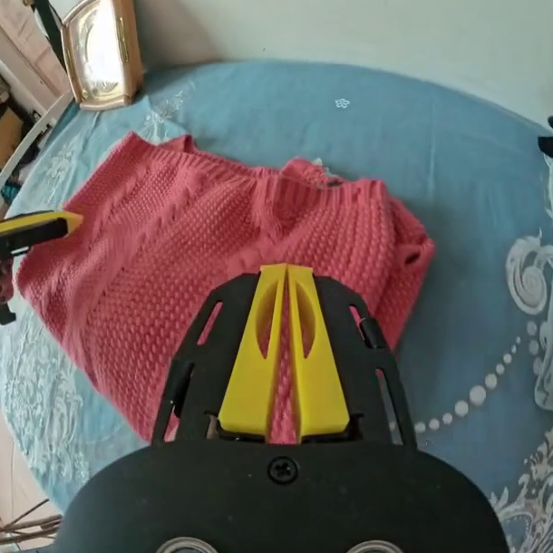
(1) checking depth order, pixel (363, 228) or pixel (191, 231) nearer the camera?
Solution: pixel (363, 228)
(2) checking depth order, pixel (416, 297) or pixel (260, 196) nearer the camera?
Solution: pixel (416, 297)
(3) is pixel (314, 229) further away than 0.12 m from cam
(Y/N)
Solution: Y
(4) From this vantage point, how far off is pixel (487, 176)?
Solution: roughly 0.251 m
